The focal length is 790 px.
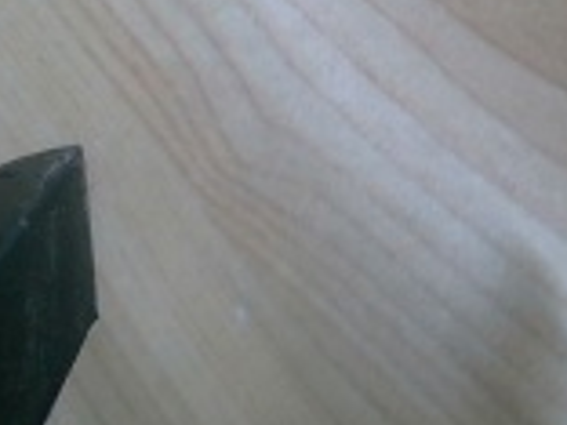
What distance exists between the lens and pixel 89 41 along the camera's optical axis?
14.6 cm

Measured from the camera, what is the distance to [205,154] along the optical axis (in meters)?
0.141

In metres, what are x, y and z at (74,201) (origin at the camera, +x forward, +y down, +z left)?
(0.097, -0.001, 0.025)

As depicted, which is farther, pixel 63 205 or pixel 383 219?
pixel 383 219

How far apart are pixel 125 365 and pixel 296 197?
0.131 feet

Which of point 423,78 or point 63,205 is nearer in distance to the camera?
point 63,205

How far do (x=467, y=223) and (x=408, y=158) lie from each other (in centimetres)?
1.5

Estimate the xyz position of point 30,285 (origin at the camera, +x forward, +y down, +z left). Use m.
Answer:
(0.083, 0.007, 0.026)

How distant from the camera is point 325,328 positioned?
0.134 meters

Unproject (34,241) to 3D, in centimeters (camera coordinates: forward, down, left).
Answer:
(8.4, 0.3, 2.6)

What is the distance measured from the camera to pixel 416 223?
137 millimetres

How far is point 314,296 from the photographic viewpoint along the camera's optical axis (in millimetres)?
135

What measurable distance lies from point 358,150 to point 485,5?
0.122 feet

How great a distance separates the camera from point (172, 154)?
0.464 feet

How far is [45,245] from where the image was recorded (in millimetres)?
87

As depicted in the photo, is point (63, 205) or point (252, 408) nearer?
point (63, 205)

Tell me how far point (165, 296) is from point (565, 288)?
0.222ft

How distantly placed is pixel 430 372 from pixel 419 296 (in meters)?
0.013

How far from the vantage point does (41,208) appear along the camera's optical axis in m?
0.086

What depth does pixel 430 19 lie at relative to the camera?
14.4 centimetres
